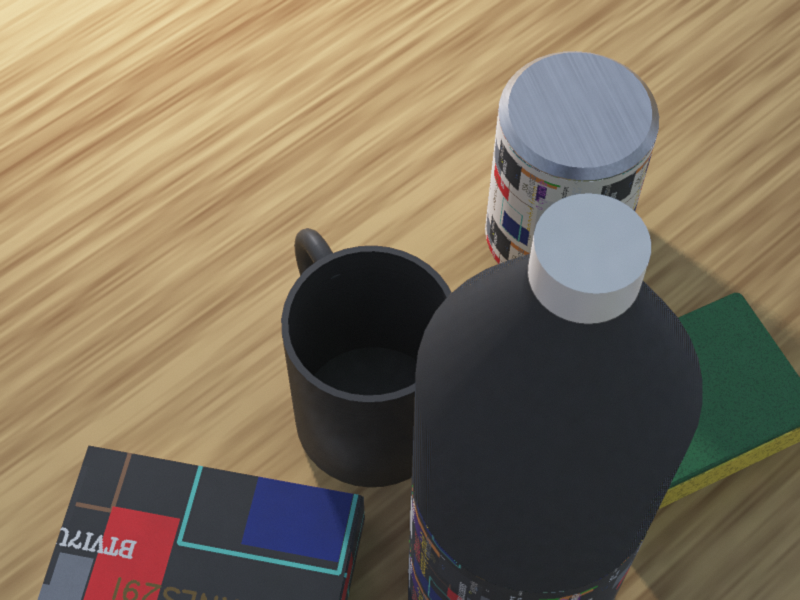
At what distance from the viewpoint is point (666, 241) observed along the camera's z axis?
0.708m

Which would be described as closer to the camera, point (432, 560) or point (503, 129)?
point (432, 560)

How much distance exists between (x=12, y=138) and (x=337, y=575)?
31.9cm

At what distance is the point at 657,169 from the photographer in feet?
2.398

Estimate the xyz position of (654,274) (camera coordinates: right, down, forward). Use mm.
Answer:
(133, -13, 698)

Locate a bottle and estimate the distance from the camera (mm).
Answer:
[549, 416], 371 mm

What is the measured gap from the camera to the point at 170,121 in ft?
2.444

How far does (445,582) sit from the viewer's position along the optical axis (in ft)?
1.609

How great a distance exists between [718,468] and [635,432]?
25.9 centimetres

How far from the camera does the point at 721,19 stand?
0.783 meters

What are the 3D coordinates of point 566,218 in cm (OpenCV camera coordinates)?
(4.3, -2.1, 34.6)

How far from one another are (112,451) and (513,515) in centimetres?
27.3

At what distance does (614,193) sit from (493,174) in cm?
6.6

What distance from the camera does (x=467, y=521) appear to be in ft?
1.387

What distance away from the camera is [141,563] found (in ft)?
1.933

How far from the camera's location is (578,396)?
366 millimetres

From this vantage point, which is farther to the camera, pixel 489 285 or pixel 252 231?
pixel 252 231

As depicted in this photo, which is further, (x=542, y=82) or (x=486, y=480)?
(x=542, y=82)
